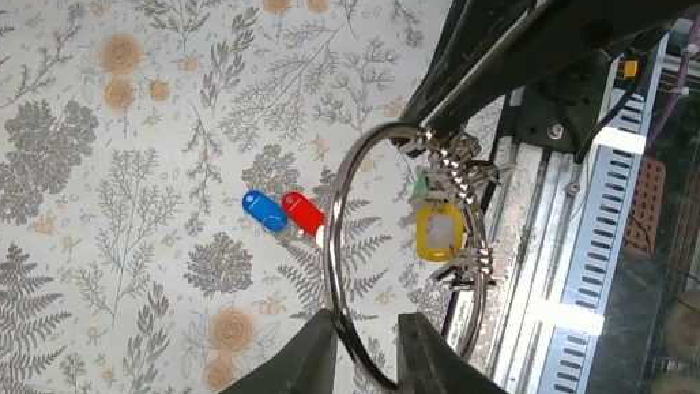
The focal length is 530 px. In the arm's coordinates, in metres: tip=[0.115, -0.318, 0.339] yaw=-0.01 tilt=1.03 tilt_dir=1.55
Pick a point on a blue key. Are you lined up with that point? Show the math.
Blue key: pixel (259, 206)
Spot straight below the gripper: (365, 333)
Gap right in the picture ≈ -0.096 m
Gap up in the picture ≈ 0.113 m
Picture right, in the arm's axes = (cos(yaw), sin(yaw)) = (cos(-0.01), sin(-0.01)) = (1.000, -0.010)
Picture up, in the arm's axes = (-sin(yaw), cos(yaw)) = (0.010, 1.000)
Move = gap right · picture right + gap up · picture up = -0.096 · (1.000, -0.010) + 0.113 · (0.010, 1.000) = (-0.095, 0.114) m
Target = tip + move = (0.115, -0.318) + (-0.095, 0.114) = (0.020, -0.204) m
Length of the move = √((-0.095)² + 0.114²) = 0.148 m
Lined up (within 0.02 m)? 0.148 ≥ 0.02, so no
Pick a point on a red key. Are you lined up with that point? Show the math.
Red key: pixel (298, 207)
Spot straight below the gripper: (365, 333)
Gap right in the picture ≈ -0.059 m
Gap up in the picture ≈ 0.110 m
Picture right, in the arm's axes = (cos(yaw), sin(yaw)) = (cos(-0.01), sin(-0.01)) = (1.000, -0.010)
Picture up, in the arm's axes = (-sin(yaw), cos(yaw)) = (0.010, 1.000)
Move = gap right · picture right + gap up · picture up = -0.059 · (1.000, -0.010) + 0.110 · (0.010, 1.000) = (-0.058, 0.111) m
Target = tip + move = (0.115, -0.318) + (-0.058, 0.111) = (0.057, -0.207) m
Length of the move = √((-0.058)² + 0.111²) = 0.125 m
Lined up (within 0.02 m)? 0.125 ≥ 0.02, so no
